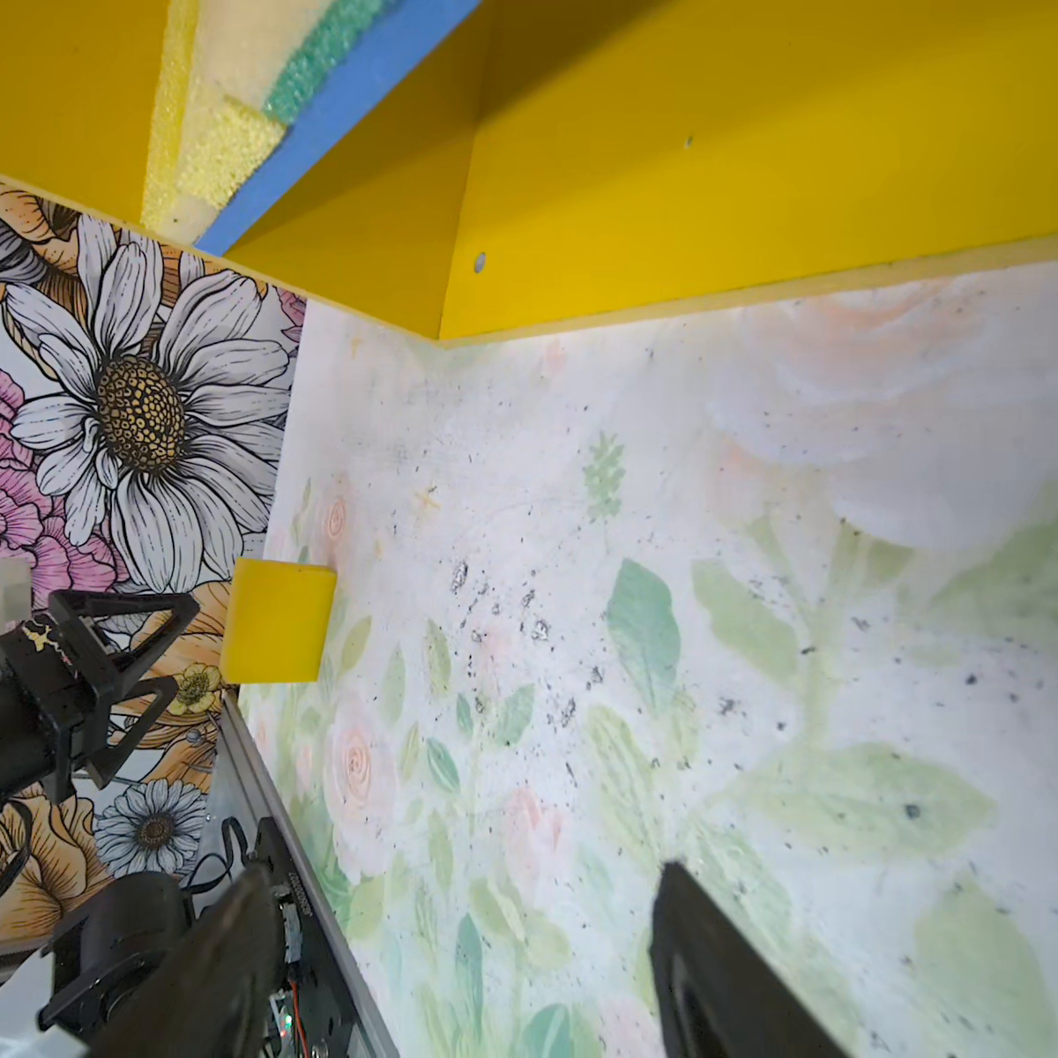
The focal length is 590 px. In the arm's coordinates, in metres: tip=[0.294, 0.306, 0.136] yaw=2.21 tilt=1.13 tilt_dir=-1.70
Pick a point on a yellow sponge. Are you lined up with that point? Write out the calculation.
Yellow sponge: pixel (279, 592)
Spot straight below the gripper: (830, 815)
Offset right in the image ≈ -0.346 m
Offset up in the image ≈ 0.101 m
Image right, in the arm's axes = (cos(yaw), sin(yaw)) = (cos(2.21), sin(2.21)) = (-0.597, 0.803)
Image up, in the arm's axes = (-sin(yaw), cos(yaw)) = (-0.803, -0.597)
Move = offset right × image right + offset up × image up = -0.346 × (-0.597, 0.803) + 0.101 × (-0.803, -0.597) = (0.125, -0.338) m
New position = tip + move = (0.294, 0.306) + (0.125, -0.338) = (0.419, -0.032) m
Length of the move = √(0.125² + (-0.338)²) = 0.360 m
Lined up (within 0.02 m)? 0.360 ≥ 0.02, so no
